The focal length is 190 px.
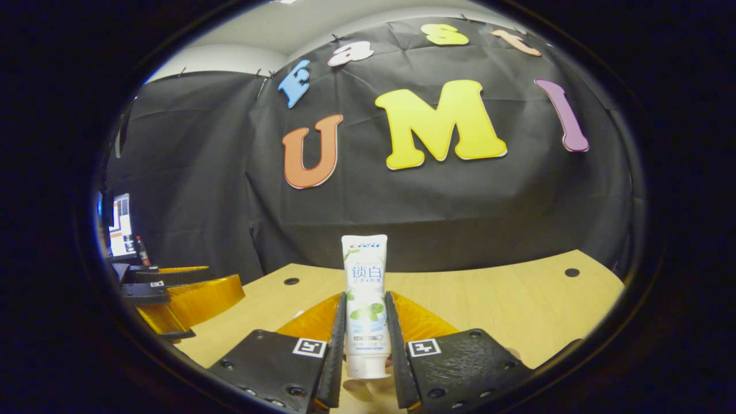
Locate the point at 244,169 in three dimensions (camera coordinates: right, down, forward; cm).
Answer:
(-73.3, -27.6, 86.3)

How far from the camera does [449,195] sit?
470 millimetres

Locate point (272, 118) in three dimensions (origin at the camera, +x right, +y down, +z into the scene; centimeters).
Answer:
(-54.2, -58.7, 78.8)

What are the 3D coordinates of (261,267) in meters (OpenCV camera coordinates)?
(-0.653, 0.376, 0.922)

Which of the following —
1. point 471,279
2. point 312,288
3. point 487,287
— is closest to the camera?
point 487,287

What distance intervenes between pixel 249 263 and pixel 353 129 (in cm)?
95.5

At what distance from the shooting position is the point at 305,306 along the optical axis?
0.40m

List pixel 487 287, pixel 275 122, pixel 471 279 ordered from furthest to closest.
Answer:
pixel 275 122
pixel 471 279
pixel 487 287

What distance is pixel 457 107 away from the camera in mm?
419

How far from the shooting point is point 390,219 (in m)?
0.55

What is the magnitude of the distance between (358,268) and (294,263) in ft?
2.45

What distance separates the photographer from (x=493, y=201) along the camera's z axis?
1.348ft

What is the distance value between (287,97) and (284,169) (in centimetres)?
48.8

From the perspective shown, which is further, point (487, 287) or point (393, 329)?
point (487, 287)

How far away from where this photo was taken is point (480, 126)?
1.305ft

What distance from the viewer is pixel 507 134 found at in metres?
0.36

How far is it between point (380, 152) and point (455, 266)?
0.46 meters

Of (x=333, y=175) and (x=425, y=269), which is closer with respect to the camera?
(x=425, y=269)

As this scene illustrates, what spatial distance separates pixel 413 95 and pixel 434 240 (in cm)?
52.5

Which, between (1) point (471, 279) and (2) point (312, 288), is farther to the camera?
(2) point (312, 288)

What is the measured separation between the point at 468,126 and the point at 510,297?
1.689ft

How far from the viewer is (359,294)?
12.1 centimetres

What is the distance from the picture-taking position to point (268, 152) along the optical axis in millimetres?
787
